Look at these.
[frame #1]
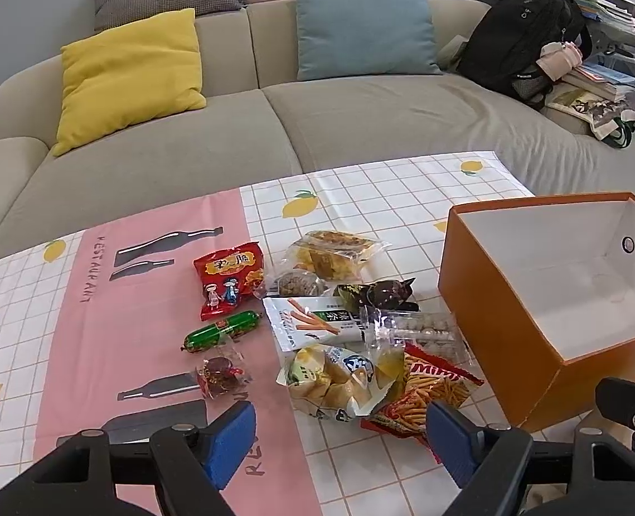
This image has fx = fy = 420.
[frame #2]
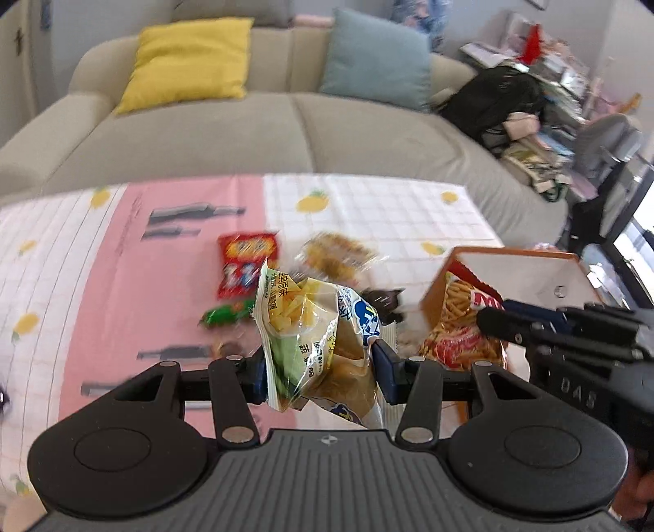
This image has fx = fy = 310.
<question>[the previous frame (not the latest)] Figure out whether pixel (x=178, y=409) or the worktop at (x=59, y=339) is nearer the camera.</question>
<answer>Pixel (x=178, y=409)</answer>
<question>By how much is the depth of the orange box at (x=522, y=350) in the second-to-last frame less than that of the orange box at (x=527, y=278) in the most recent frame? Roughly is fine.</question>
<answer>127 mm</answer>
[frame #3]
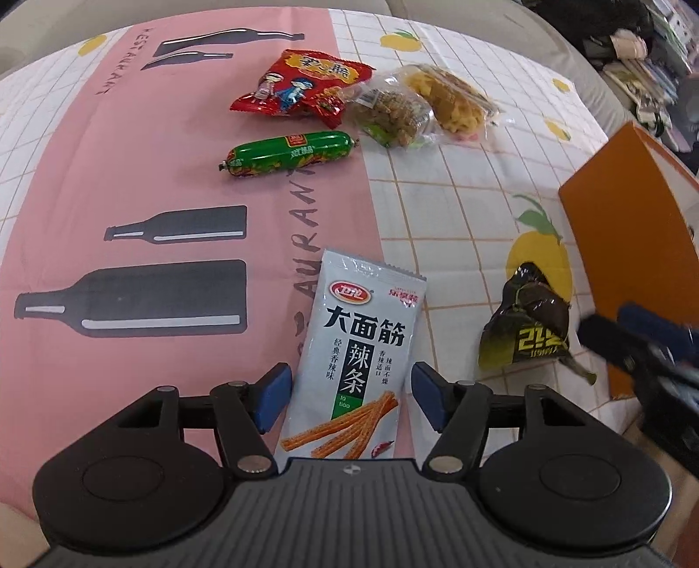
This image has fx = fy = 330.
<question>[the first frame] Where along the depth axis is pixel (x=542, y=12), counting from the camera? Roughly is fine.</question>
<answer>930 mm</answer>
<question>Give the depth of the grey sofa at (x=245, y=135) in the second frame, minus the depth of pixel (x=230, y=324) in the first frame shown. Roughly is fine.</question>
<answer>247 mm</answer>
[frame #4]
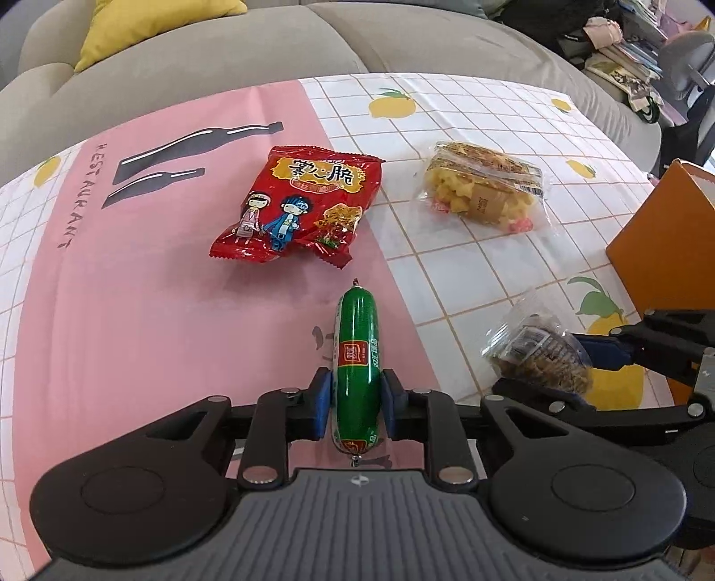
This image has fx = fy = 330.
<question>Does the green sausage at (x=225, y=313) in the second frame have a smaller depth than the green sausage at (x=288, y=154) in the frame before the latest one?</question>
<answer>Nope</answer>
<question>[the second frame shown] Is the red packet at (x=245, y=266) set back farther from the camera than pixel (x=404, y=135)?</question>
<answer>Nope</answer>
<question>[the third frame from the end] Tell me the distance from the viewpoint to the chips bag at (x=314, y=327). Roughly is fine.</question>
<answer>124 mm</answer>
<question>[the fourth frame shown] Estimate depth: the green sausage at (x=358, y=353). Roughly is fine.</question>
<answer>144 mm</answer>
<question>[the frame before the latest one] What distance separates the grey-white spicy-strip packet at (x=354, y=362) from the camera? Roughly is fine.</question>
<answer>160 mm</answer>
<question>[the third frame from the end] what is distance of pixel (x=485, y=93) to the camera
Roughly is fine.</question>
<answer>907 mm</answer>
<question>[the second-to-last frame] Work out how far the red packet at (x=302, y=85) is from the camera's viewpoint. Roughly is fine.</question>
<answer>209 mm</answer>
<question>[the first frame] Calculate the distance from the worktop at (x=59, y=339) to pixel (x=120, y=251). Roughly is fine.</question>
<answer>176 mm</answer>
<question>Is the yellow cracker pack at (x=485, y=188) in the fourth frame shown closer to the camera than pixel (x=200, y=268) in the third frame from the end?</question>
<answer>Yep</answer>
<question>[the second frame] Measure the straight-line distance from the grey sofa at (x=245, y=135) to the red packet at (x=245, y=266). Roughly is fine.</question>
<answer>452 mm</answer>
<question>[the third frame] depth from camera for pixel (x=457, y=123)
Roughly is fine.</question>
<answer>238 mm</answer>
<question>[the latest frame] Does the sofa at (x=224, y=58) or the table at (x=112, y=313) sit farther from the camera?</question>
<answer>The sofa</answer>
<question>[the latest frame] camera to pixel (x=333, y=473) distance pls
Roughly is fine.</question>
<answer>62 mm</answer>
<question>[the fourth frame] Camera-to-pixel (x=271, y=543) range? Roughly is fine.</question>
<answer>42 mm</answer>
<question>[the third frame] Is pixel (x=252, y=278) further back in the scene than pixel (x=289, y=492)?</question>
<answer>Yep</answer>
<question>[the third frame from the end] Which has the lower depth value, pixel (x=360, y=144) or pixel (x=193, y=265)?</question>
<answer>Pixel (x=193, y=265)</answer>
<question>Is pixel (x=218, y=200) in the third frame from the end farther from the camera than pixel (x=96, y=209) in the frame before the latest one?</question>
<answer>Yep</answer>
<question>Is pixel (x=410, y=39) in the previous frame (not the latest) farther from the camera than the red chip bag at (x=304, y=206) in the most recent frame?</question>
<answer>Yep</answer>
